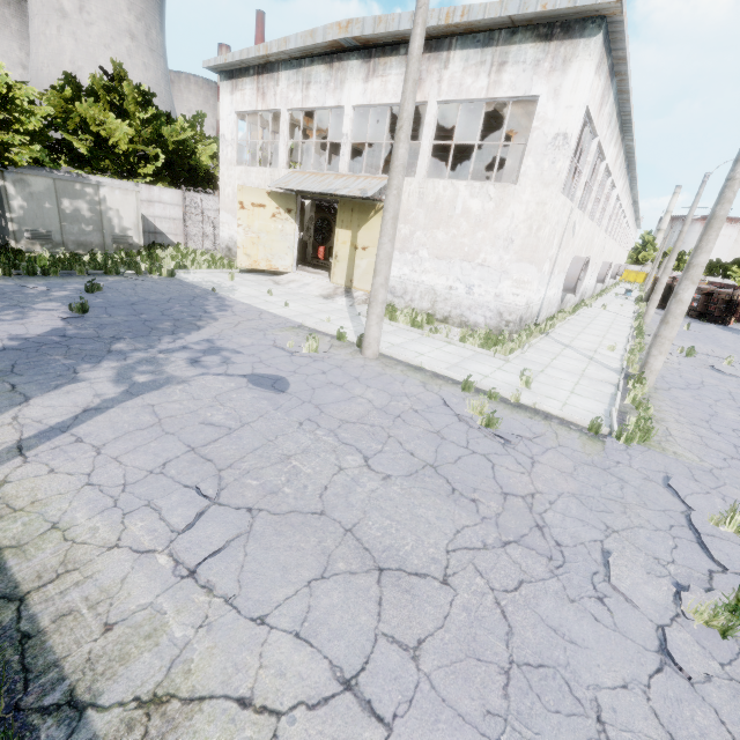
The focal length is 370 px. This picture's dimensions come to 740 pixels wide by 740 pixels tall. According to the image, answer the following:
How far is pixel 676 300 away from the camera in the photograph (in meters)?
10.5

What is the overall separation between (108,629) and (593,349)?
1640cm

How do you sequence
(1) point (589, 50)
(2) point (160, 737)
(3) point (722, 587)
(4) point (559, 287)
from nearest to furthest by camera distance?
(2) point (160, 737)
(3) point (722, 587)
(1) point (589, 50)
(4) point (559, 287)

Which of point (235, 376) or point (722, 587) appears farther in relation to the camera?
point (235, 376)

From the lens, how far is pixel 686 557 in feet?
15.5

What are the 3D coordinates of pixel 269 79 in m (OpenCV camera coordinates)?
(-4.90, -14.26, 18.14)

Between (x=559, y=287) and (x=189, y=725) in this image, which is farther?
(x=559, y=287)

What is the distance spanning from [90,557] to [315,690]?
2.47 meters

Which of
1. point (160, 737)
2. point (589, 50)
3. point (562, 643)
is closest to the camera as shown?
point (160, 737)

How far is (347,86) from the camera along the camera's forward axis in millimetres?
15812

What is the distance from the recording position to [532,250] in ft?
42.8

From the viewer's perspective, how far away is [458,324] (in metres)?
15.2

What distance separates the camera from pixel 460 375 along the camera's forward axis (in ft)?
31.1

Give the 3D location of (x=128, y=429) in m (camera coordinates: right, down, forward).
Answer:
(-3.62, 0.89, 5.55)

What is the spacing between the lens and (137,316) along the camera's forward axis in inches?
417

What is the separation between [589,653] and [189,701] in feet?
11.1

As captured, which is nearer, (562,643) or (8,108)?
(562,643)

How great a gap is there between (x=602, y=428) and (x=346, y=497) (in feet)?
19.4

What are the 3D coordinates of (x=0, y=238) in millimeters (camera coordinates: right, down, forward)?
(-16973, -6030, 17000)

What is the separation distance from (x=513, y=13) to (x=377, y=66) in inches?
219

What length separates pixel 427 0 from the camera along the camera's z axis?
751 centimetres

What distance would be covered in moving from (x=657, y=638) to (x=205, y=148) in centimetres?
3344

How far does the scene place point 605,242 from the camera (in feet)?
98.5
